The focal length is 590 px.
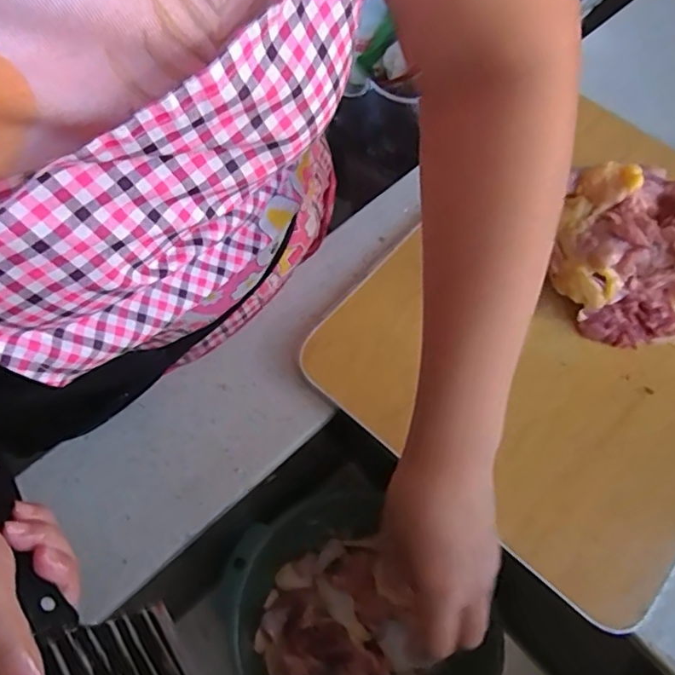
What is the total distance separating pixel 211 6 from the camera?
0.600 ft

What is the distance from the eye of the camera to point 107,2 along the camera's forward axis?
16.5cm

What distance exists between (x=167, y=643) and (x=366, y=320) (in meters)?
0.281

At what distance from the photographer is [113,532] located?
1.367 ft

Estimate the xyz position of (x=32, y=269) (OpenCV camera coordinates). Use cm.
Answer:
(-10.6, -2.4, 19.8)

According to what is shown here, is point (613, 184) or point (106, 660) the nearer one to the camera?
point (106, 660)

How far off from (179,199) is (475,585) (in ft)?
0.846

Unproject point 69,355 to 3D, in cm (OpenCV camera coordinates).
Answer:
(-11.7, 0.8, 24.9)

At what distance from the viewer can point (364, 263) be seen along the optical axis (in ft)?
1.694

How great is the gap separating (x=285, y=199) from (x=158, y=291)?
0.102m

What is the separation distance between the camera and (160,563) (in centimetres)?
40.9

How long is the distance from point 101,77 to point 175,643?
0.278 meters

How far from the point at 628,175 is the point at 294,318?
10.84 inches

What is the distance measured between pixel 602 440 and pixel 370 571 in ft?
0.835

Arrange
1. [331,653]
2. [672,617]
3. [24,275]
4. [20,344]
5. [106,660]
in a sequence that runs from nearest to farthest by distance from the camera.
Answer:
1. [24,275]
2. [20,344]
3. [106,660]
4. [672,617]
5. [331,653]

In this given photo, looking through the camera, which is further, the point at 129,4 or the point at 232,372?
the point at 232,372

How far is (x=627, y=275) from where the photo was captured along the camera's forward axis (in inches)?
17.43

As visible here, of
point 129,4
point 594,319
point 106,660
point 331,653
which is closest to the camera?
point 129,4

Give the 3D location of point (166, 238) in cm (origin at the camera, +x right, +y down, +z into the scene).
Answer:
(-6.8, -4.0, 22.9)

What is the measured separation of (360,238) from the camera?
52.7 cm

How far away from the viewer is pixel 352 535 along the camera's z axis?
0.617 metres

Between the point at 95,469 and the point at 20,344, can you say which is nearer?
the point at 20,344

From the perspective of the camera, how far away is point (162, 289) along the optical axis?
285 millimetres
